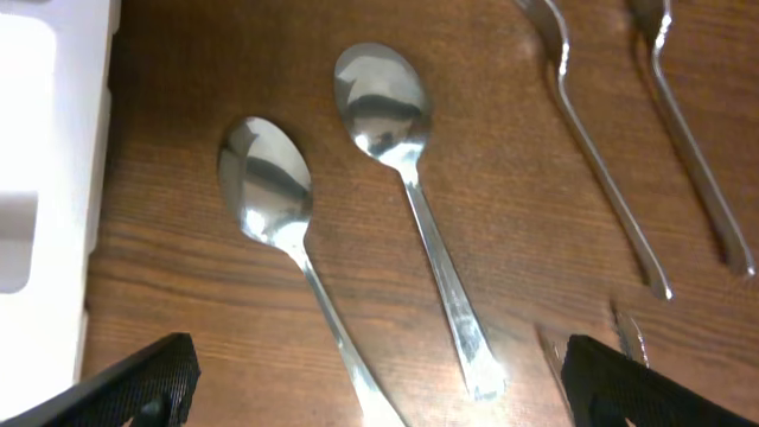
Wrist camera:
in this photo, which way does the large spoon at 267,178 have to slide to end up at the fork at 593,154: right or left? right
To narrow the gap to the fork at 593,154, which vertical direction should the gripper move in the picture? up
Would a 0.08 m advance along the gripper axis leave the fingertips short of the level of the fork at 593,154? yes
